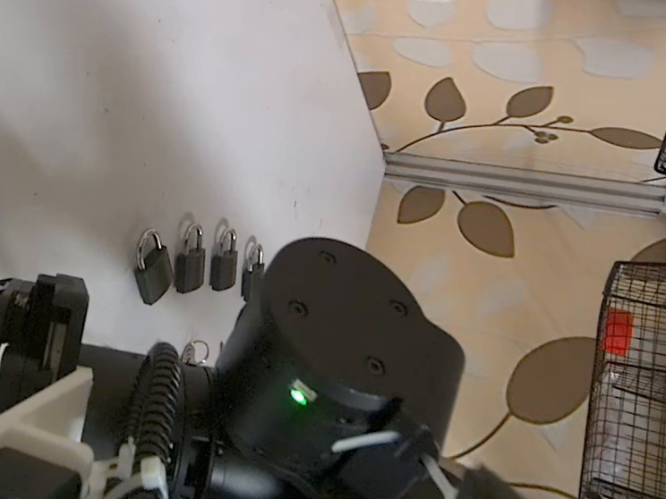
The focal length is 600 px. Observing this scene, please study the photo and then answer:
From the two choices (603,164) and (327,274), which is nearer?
(327,274)

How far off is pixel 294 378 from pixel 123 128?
0.235 meters

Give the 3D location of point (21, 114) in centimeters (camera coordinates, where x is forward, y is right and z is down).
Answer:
(28.3, -16.3, -6.6)

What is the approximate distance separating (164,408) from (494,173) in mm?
903

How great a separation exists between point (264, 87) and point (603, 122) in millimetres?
505

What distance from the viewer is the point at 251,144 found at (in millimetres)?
556

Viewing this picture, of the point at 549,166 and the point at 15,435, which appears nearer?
the point at 15,435

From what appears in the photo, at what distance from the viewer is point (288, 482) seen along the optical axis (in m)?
0.241

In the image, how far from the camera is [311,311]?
209 mm

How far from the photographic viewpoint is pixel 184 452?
234 mm

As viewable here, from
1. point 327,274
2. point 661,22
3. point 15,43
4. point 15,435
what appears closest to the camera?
point 15,435

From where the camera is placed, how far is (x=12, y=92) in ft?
0.901

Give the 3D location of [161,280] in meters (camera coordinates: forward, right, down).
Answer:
(0.433, -0.126, 0.022)

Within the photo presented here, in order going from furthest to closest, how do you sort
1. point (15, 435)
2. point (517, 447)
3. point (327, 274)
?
1. point (517, 447)
2. point (327, 274)
3. point (15, 435)

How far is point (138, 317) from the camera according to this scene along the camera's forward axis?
429mm

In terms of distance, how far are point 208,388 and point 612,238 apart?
2.908 ft

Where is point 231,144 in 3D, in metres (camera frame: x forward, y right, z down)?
(0.517, -0.089, -0.086)

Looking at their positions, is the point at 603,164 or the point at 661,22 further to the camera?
the point at 603,164

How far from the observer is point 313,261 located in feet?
0.733

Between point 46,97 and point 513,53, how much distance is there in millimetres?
621

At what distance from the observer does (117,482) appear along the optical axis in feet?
0.583

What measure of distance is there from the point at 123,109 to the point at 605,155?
76.4 cm

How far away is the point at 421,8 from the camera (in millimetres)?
737
